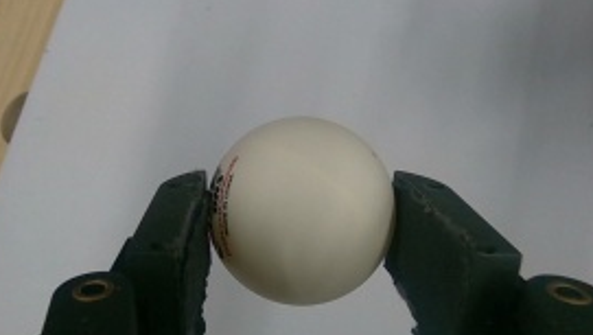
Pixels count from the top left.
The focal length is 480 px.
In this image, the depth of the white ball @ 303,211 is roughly 79 mm.
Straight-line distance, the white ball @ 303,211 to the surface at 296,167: 8 mm.
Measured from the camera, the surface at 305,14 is 335 mm away.
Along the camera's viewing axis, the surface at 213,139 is 318 mm out.
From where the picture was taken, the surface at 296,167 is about 81 mm away.
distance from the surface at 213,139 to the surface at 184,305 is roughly 255 mm
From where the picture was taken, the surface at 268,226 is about 79 mm away.
